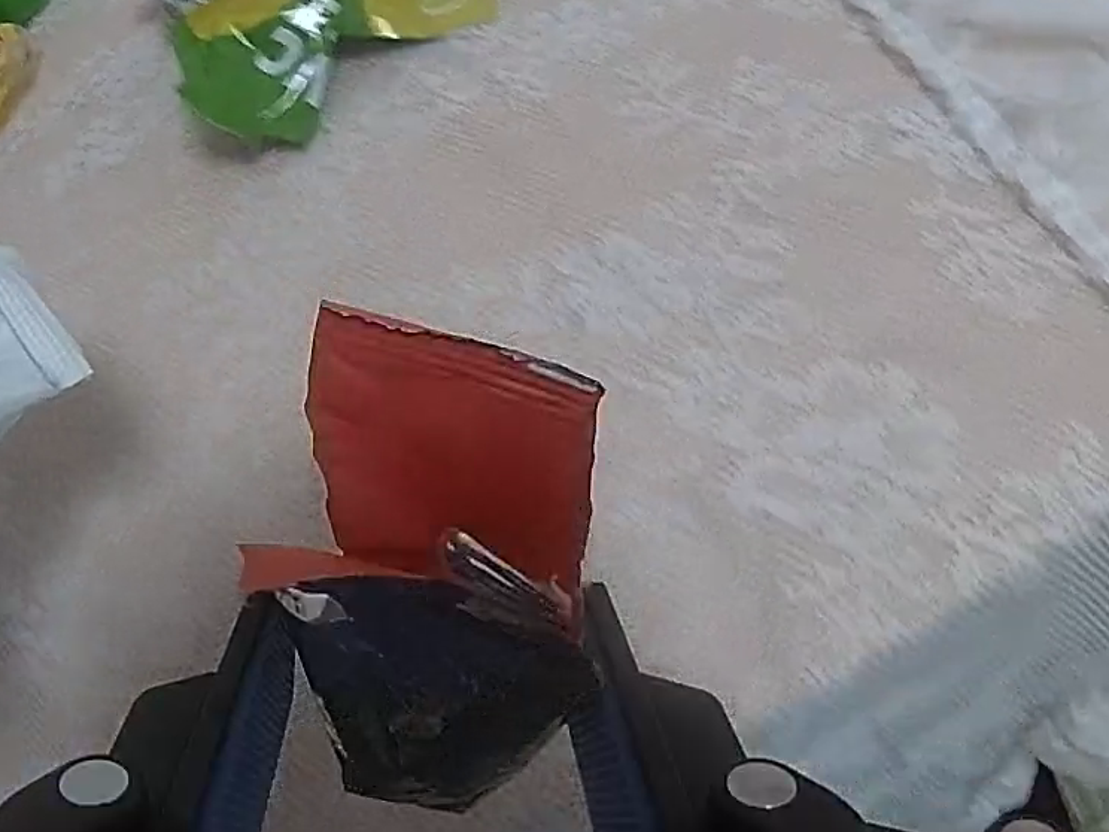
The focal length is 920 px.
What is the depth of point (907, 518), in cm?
16.8
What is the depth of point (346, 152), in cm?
26.6
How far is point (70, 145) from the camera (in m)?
0.317
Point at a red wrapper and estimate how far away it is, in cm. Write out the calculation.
Position in the image: (450, 459)
Edges: (310, 432), (593, 462)
Apparent size = √((593 - 310)² + (462 - 432)²) = 285 px
True size ≈ 3.7 cm
Distance = focal length × true size / apparent size = 920 × 3.7 / 285 = 11.9 cm
